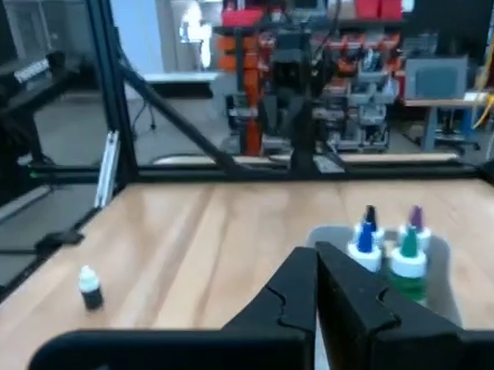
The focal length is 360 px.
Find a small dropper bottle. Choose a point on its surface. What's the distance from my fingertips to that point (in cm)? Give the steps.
Where the fingertips would meet: pixel (315, 255), depth ≈ 10.9 cm
Small dropper bottle: pixel (362, 251), depth ≈ 30.5 cm
Ahead = object depth - fingertip depth = 30.5 - 10.9 = 19.6 cm
Right of the fingertips ≈ 5.9 cm
Down from the fingertips ≈ 3.0 cm
Distance = √(ahead² + right² + down²) = √(19.6² + 5.9² + 3.0²) = 20.7 cm
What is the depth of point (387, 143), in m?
2.295
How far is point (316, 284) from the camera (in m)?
0.079
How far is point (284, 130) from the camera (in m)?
0.509
